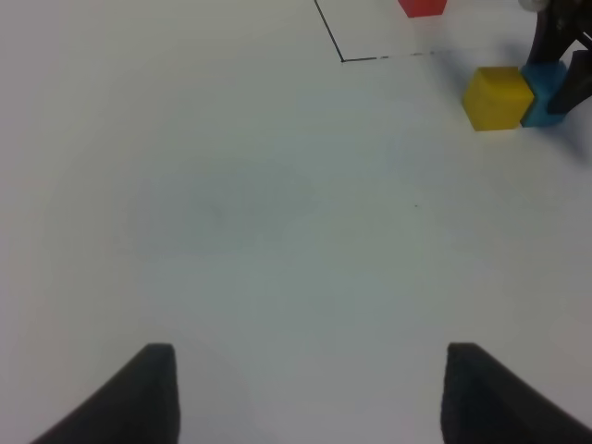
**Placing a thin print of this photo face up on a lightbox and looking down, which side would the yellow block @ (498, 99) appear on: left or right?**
right

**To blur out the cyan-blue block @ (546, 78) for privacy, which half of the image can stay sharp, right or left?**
left

